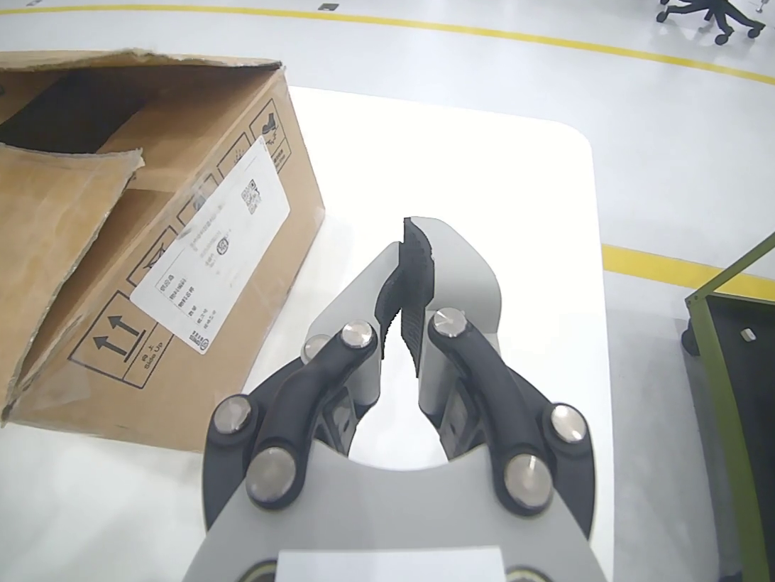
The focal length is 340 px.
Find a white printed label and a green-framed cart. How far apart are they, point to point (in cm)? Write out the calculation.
White printed label: at (194, 284), depth ≈ 18.6 cm
Green-framed cart: at (762, 359), depth ≈ 67.5 cm
Gap in the image plane ≈ 91.5 cm
Depth gap = 67.5 - 18.6 = 48.9 cm
Straight-line distance = sqrt(gap in the image plane^2 + depth gap^2) = sqrt(91.5^2 + 48.9^2) = 103.7 cm
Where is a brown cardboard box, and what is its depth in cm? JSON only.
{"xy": [118, 219], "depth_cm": 15.5}
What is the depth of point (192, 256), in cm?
18.1
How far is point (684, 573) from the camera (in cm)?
58.0
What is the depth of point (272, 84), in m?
0.215
